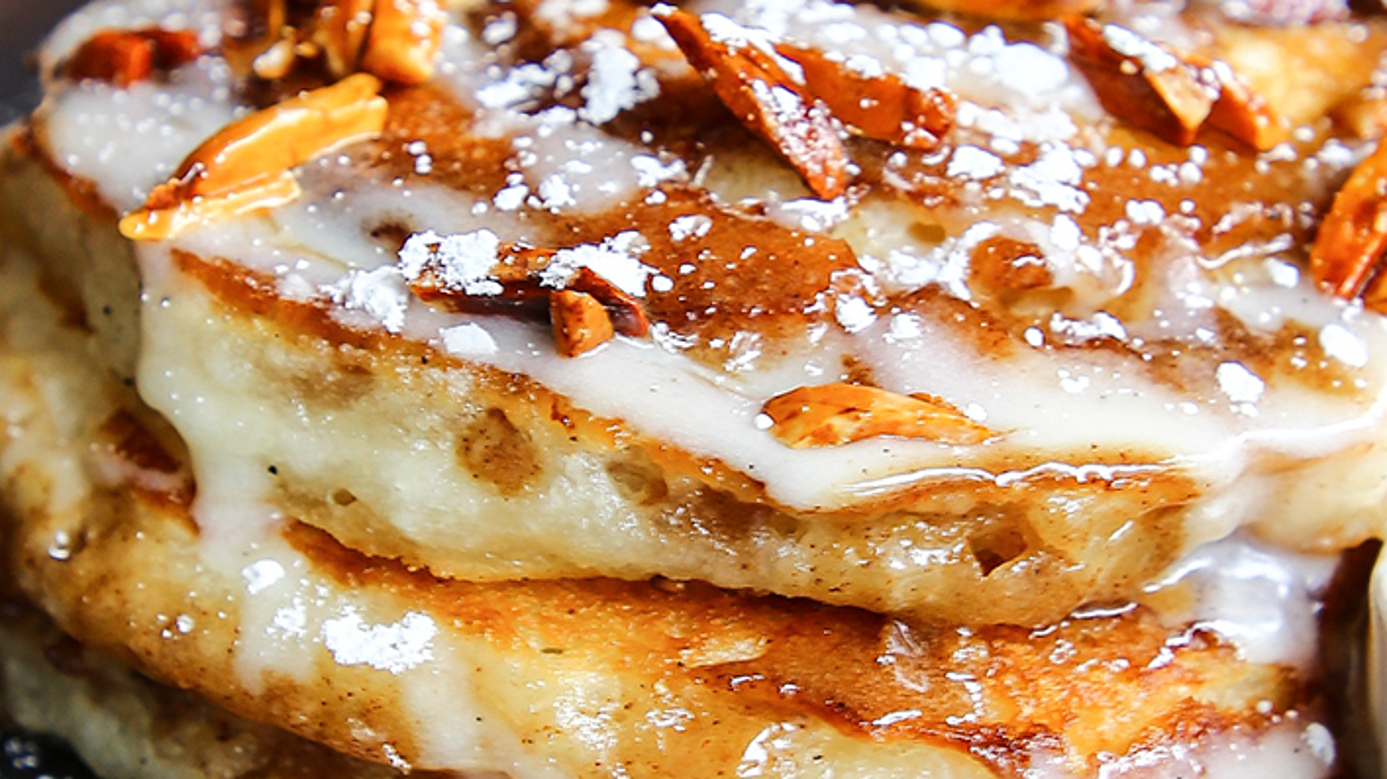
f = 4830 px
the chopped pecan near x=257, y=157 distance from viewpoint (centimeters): 39.3
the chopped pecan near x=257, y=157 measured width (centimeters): 0.8
